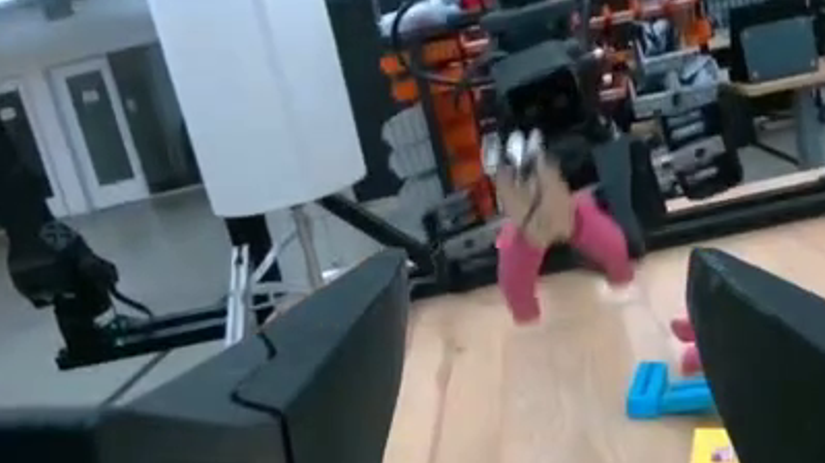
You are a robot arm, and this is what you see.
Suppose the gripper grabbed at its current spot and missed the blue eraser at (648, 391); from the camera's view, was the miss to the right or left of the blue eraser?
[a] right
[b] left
b

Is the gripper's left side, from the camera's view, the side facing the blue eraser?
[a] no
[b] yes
a

